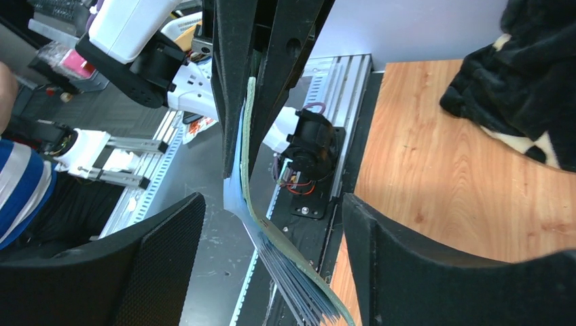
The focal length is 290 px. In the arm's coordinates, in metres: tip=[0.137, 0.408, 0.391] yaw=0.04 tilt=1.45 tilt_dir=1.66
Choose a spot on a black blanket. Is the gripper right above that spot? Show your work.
Black blanket: at (511, 92)
Where the gripper would land: (364, 298)
Gap right in the image ≈ 0.258 m
Gap up in the image ≈ 0.250 m
Image right, in the arm's axes = (cos(yaw), sin(yaw)) = (cos(0.04), sin(0.04)) = (0.999, 0.040)
Image up, in the arm's axes = (-sin(yaw), cos(yaw)) = (-0.040, 0.999)
Move = gap right × image right + gap up × image up = 0.258 × (0.999, 0.040) + 0.250 × (-0.040, 0.999) = (0.248, 0.260) m
Target = tip + move = (0.137, 0.408) + (0.248, 0.260) = (0.385, 0.668) m
Length of the move = √(0.248² + 0.260²) = 0.359 m
Lined up (within 0.02 m)? 0.359 ≥ 0.02, so no
